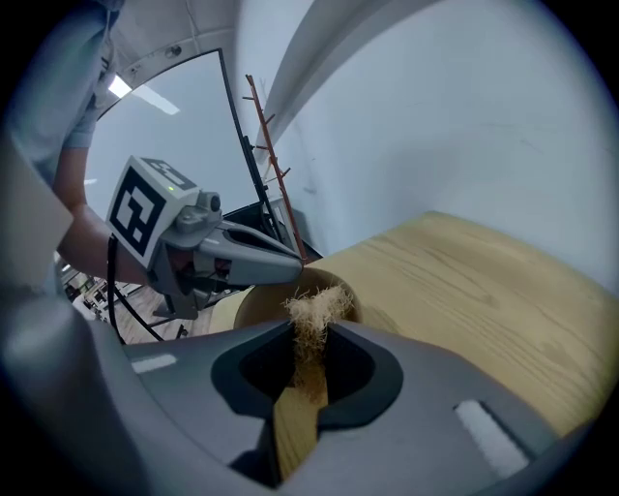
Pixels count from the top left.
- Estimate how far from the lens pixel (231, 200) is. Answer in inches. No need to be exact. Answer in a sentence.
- Pixel (231, 200) sits 23 inches from the camera.
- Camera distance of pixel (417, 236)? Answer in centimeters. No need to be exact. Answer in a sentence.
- The z-distance from the camera to pixel (417, 236) is 28 centimeters.
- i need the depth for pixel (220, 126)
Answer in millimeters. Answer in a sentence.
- Along the camera's viewing axis, pixel (220, 126) is 466 millimeters out.
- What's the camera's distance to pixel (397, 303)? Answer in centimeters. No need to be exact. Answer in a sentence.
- The distance from the camera to pixel (397, 303) is 17 centimeters.
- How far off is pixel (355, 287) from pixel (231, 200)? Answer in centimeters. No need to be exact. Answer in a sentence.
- distance from pixel (231, 200) to pixel (355, 287) is roughly 63 centimeters
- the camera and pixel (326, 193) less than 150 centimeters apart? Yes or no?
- yes
